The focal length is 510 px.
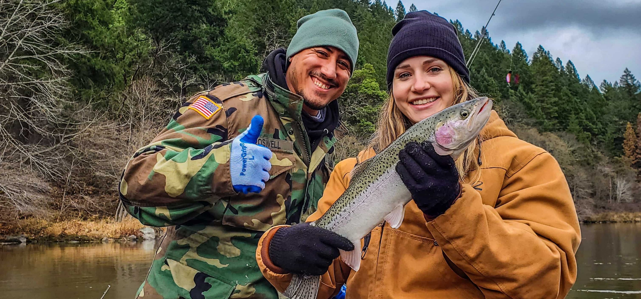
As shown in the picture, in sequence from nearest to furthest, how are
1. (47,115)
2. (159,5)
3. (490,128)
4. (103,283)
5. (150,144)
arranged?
(490,128) < (150,144) < (103,283) < (47,115) < (159,5)

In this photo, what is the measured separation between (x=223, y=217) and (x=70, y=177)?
31921mm

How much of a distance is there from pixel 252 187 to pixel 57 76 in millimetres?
29343

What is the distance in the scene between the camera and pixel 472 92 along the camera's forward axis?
11.5ft

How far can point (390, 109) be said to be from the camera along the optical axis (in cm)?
367

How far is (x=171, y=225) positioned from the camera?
4.02 meters

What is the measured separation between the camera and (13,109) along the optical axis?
2405cm

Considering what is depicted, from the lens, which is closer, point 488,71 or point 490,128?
point 490,128

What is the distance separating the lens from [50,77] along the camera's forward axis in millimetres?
31094

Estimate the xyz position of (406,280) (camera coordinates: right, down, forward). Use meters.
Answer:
(0.50, 0.76, 2.93)

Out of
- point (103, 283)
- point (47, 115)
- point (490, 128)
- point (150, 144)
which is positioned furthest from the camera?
point (47, 115)

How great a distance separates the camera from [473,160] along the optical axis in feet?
10.00

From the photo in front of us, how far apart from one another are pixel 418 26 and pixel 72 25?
36.2 m

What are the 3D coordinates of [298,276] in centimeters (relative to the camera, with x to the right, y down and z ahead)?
(-13, 79, 316)

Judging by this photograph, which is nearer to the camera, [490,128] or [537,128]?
[490,128]

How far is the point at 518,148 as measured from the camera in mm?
2863

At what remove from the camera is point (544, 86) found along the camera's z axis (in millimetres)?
78375

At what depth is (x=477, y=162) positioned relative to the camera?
119 inches

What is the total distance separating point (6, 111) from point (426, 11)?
29281 mm

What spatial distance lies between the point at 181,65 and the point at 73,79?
7378 millimetres

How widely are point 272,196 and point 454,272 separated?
1.86 meters

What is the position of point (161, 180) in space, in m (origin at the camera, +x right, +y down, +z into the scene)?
(-1.11, 0.22, 3.55)

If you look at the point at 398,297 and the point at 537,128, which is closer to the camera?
the point at 398,297
